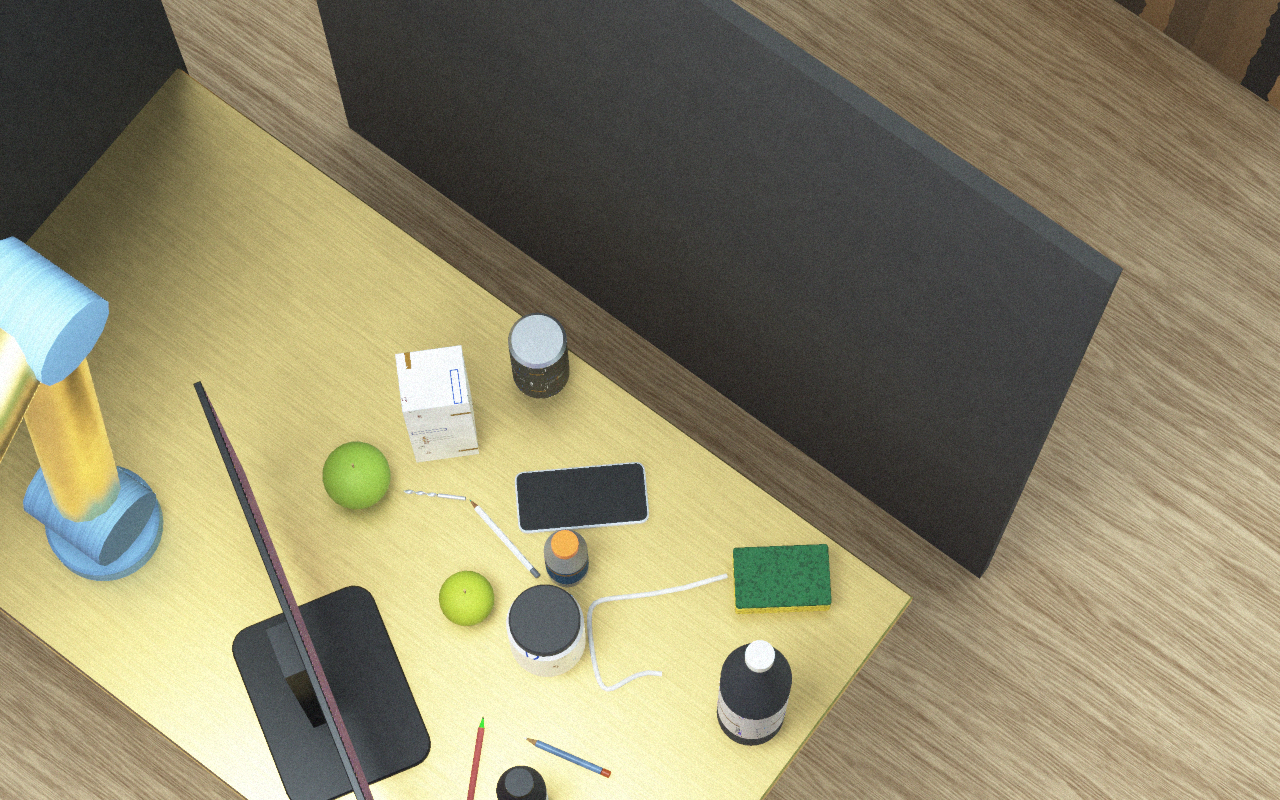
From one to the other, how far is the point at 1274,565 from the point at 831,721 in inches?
25.60

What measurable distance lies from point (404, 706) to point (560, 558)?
0.802ft

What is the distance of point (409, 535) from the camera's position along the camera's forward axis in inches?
131.13

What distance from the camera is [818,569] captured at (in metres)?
3.282

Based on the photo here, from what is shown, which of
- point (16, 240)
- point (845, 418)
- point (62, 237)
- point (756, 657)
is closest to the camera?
point (16, 240)

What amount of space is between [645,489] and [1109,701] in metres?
0.939

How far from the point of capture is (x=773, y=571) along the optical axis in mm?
3282

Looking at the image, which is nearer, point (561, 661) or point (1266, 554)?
point (561, 661)

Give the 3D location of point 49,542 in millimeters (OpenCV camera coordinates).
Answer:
(-666, 161, 3297)

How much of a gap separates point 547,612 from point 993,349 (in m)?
0.571

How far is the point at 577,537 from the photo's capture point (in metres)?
3.242

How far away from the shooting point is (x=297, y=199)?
11.328 ft

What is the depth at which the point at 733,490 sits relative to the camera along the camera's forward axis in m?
3.345

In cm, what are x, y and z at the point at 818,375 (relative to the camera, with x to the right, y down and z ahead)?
(22.8, -3.1, 372.8)

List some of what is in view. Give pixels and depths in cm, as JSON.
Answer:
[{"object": "pen", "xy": [570, 757], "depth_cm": 324.6}, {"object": "bottle", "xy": [753, 693], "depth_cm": 305.2}]

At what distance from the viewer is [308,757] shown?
10.647 ft

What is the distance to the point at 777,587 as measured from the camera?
327.6 cm
